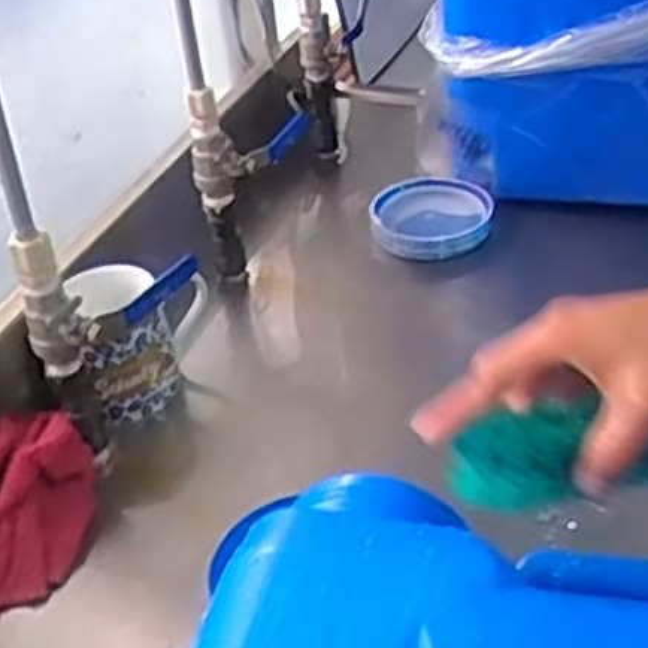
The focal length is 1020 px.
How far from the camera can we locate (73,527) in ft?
2.435

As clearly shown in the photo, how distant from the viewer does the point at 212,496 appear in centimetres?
92.2

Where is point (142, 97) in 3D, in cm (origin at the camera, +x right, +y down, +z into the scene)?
(-19.0, -23.7, 106.4)

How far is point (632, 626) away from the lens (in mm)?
441

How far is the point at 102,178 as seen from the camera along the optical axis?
105.7 cm

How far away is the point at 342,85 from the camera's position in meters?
1.315

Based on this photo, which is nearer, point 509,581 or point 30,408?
point 509,581

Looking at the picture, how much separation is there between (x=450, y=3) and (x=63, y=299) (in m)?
0.462

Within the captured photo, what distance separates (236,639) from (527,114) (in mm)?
637

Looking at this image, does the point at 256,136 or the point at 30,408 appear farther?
the point at 256,136

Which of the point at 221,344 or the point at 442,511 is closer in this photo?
the point at 442,511

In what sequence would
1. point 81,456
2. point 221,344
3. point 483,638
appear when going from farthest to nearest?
point 221,344 → point 81,456 → point 483,638

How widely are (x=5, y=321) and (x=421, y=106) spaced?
652mm

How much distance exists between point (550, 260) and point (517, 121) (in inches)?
5.56

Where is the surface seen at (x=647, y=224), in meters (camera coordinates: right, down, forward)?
(0.321, -0.098, 0.987)

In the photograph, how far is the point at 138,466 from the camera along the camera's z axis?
33.57 inches

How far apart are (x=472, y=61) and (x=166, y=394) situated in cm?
41.8

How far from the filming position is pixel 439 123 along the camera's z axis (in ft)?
3.372

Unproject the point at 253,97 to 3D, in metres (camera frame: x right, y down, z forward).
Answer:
(-0.079, -0.252, 1.127)

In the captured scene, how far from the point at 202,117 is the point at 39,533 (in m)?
0.369

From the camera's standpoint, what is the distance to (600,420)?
0.461m

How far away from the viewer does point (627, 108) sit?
92.7 centimetres

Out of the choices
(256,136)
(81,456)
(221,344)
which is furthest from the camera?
(256,136)
